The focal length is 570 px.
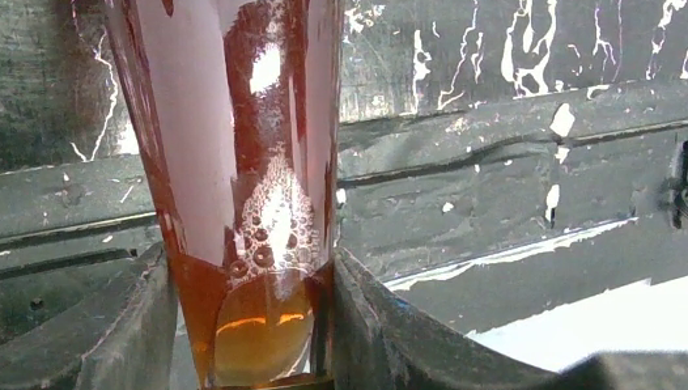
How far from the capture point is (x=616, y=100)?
0.414 m

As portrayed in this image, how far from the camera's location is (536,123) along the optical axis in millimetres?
384

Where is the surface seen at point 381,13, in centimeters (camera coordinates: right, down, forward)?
(1.8, -9.4, 29.7)

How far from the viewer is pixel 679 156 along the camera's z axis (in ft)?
1.539

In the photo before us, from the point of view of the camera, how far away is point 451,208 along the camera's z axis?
0.363 m

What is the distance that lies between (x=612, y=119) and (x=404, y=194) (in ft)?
0.575

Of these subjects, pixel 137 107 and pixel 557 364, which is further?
pixel 557 364

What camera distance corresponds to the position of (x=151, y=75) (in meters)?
0.115

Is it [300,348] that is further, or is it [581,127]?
[581,127]

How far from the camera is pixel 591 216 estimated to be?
433 mm

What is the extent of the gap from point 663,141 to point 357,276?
412mm

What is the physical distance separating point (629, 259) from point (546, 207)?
0.357 ft

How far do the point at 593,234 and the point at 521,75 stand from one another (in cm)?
14.6

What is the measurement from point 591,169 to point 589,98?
5.2 centimetres

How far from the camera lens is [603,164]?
16.83 inches

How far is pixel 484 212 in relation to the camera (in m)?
0.378

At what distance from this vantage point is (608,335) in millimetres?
480

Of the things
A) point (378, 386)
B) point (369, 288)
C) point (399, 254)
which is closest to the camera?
point (378, 386)

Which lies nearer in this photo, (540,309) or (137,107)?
(137,107)

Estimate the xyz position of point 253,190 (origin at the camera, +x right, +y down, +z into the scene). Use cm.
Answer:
(-1.9, -0.1, 11.4)

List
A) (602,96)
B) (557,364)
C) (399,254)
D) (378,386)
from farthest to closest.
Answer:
1. (557,364)
2. (602,96)
3. (399,254)
4. (378,386)

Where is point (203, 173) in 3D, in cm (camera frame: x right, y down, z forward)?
(-2.9, -0.4, 11.4)

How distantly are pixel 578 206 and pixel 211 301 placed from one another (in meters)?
0.359
